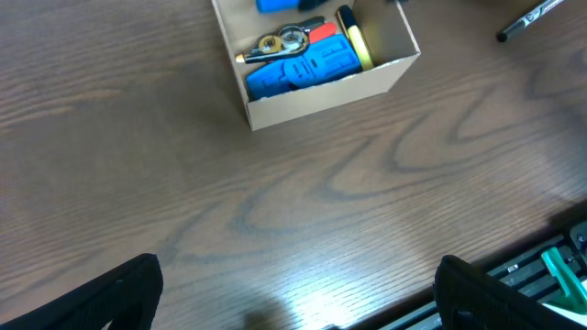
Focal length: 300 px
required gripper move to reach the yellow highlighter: right: 0.066 meters, up: 0.076 meters, forward: 0.377 meters
